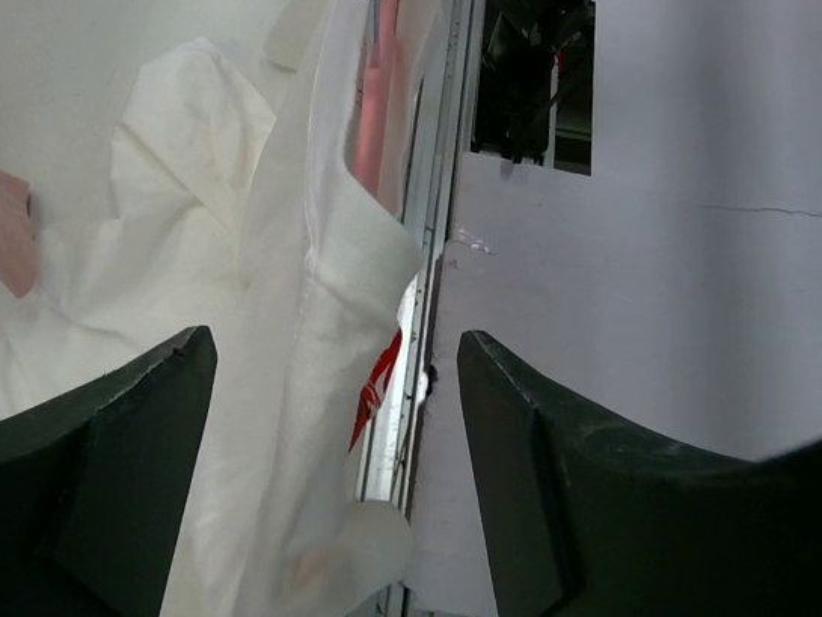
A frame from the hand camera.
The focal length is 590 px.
(1) How far is the cloth located at x=314, y=362 in front of your fingers, counting only the gripper's forward direction?
Solution: Roughly 0.6 centimeters
(2) Can you confirm the jaws are lined up with the cloth located at x=314, y=362 to within 4 centimeters? Return a boolean.
Solution: True
